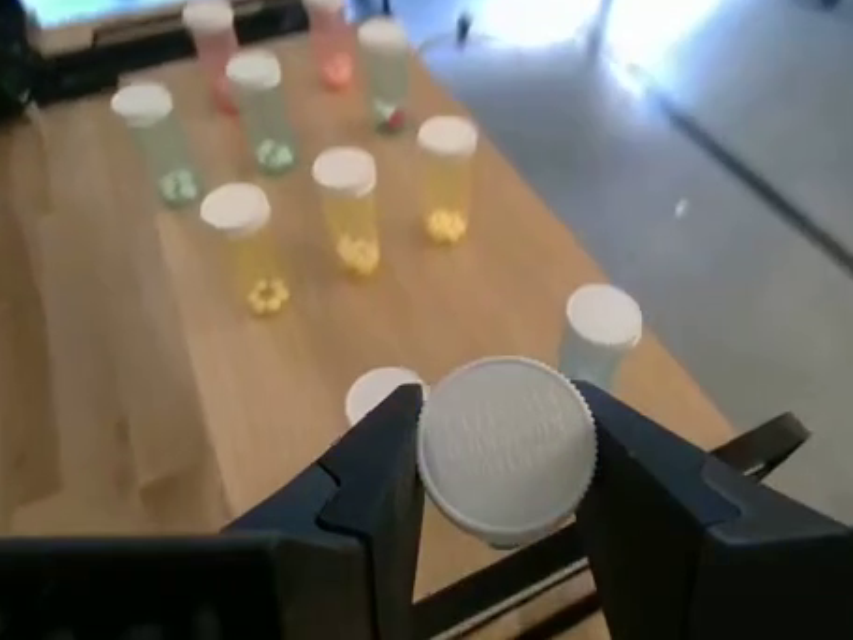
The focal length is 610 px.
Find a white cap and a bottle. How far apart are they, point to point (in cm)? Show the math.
White cap: pixel (507, 431), depth ≈ 8.6 cm
Bottle: pixel (236, 210), depth ≈ 24.3 cm
Difference across the image ≈ 10.7 cm
Depth difference = 24.3 − 8.6 = 15.7 cm
Total distance = √(difference across the image² + depth difference²) = √(10.7² + 15.7²) = 19.0 cm
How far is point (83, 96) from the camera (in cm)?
65.3
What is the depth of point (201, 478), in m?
0.389
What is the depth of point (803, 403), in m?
1.382
